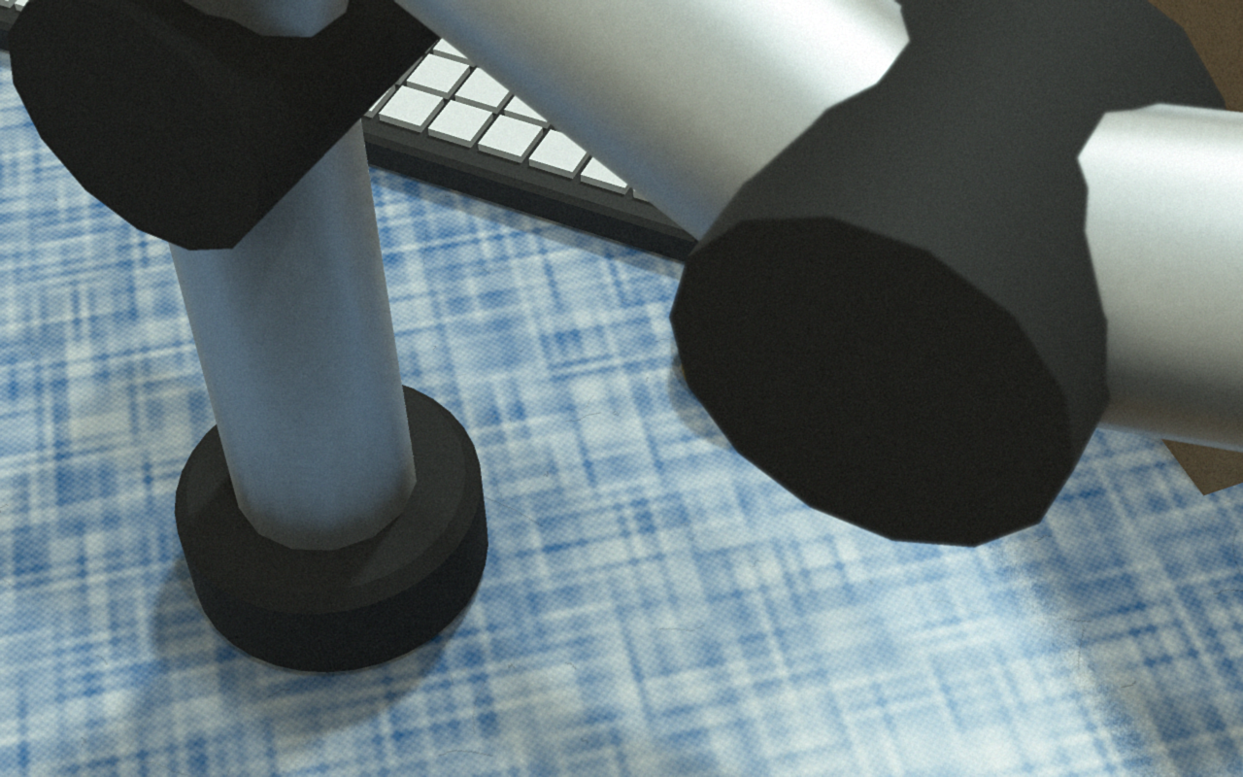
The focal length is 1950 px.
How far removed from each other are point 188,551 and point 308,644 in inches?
1.60

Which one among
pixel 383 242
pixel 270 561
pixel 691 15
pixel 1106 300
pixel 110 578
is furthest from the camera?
pixel 383 242

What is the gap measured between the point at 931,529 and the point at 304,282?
19.5 cm

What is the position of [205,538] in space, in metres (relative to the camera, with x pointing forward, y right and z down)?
(0.519, -0.111, 0.040)

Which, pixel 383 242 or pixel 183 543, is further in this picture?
pixel 383 242

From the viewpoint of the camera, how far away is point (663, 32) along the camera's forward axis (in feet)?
0.97

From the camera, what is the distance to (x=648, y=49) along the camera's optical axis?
11.70 inches

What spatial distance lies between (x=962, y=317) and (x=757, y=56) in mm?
55

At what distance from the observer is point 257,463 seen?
19.42 inches

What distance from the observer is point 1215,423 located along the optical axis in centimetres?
27.7

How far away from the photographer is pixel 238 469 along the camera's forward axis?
19.81 inches

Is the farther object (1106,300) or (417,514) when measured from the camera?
(417,514)

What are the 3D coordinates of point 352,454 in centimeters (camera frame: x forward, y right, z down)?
(49.2, -6.8, 1.6)

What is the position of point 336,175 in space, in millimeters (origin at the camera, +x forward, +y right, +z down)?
(431, -63, -47)

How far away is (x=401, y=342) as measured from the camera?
61.4 cm

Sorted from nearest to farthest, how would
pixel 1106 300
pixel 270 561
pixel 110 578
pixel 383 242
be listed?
pixel 1106 300 < pixel 270 561 < pixel 110 578 < pixel 383 242

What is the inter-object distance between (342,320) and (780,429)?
18.5 centimetres

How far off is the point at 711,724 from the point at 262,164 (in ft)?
0.69

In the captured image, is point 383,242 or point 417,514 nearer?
point 417,514

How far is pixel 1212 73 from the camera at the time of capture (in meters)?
0.50

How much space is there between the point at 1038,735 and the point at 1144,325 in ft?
0.87

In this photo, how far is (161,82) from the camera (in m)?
0.38

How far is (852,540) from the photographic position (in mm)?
558
